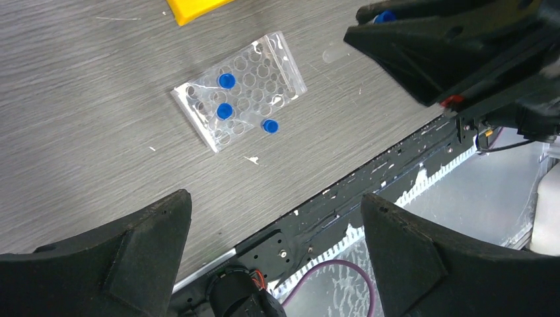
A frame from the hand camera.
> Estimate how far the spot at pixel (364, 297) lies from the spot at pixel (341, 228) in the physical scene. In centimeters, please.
18.6 centimeters
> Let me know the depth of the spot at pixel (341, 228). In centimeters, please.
47.4 centimeters
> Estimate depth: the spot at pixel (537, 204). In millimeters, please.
842 millimeters
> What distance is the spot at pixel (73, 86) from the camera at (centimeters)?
26.3 centimeters
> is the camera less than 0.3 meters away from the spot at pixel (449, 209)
no
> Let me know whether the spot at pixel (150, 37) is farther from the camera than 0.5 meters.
no
